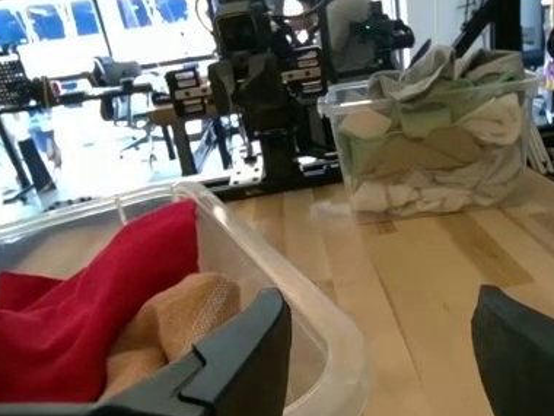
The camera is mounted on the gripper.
Q: is pixel (x=25, y=257) more distant from the lens than pixel (x=108, y=44)
Return JSON.
A: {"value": false}
Q: Of pixel (x=0, y=332) and pixel (x=247, y=342), which is a longer way from the camera? Return JSON.
A: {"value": "pixel (x=0, y=332)"}
Q: How much distance lies between pixel (x=435, y=18) and pixel (x=108, y=44), point to point, in cm? Round it. Return JSON.
A: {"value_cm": 256}
Q: Please tell me the depth of pixel (x=3, y=64) as seen from the camera. Measure in cm. Round it. Return JSON.
A: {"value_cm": 383}
Q: I'm trying to figure out if pixel (x=210, y=98) or pixel (x=435, y=18) is closer to the camera. Which? Return JSON.
A: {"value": "pixel (x=210, y=98)"}
Q: Report the point-to-point distance between pixel (x=247, y=342) and pixel (x=210, y=98). Measure in cm. Round it. Return JSON.
A: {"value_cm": 55}
